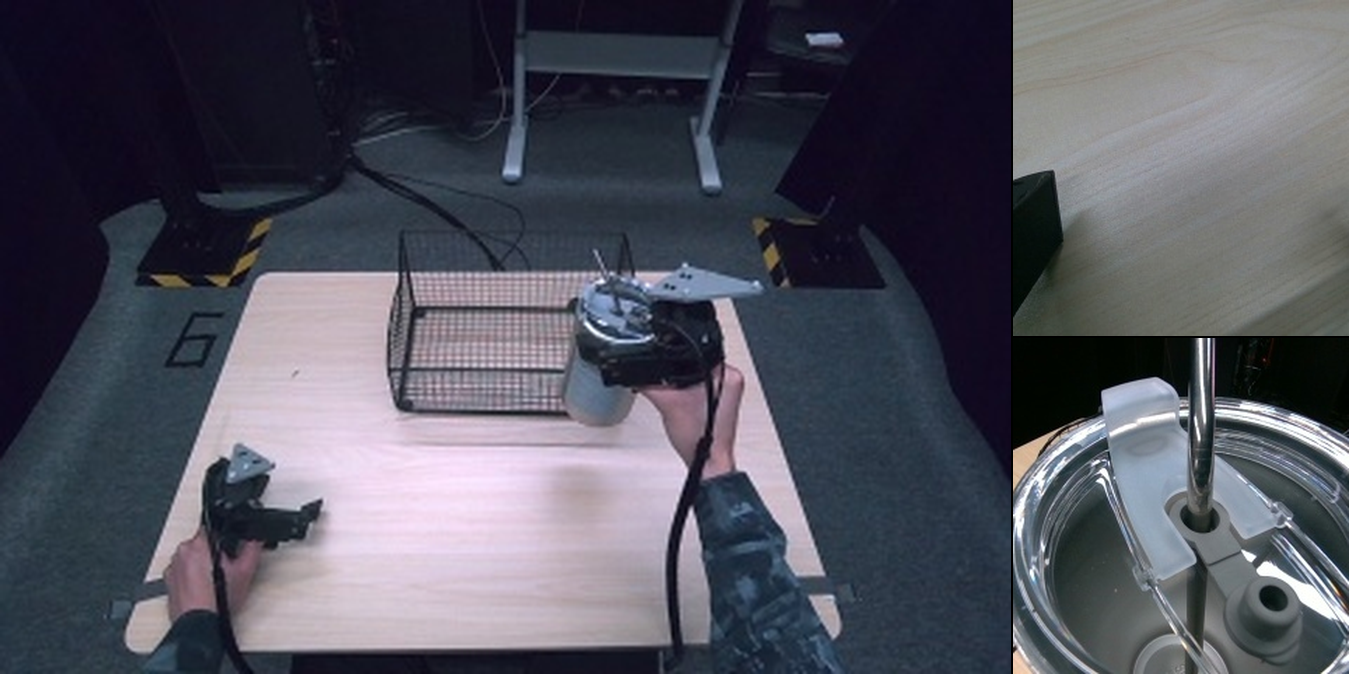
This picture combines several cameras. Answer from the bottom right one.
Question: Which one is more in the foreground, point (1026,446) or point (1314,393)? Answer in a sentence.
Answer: Of point (1026,446) and point (1314,393), the camera is closer to point (1026,446).

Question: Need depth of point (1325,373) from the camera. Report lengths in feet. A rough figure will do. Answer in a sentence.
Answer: The distance from the camera to point (1325,373) is 5 feet.

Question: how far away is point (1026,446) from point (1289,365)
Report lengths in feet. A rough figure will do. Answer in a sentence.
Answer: Measured point to point, point (1289,365) and point (1026,446) are 5 feet apart.

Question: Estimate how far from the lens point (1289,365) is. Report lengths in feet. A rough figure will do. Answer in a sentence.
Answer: The distance from the camera to point (1289,365) is 6 feet.

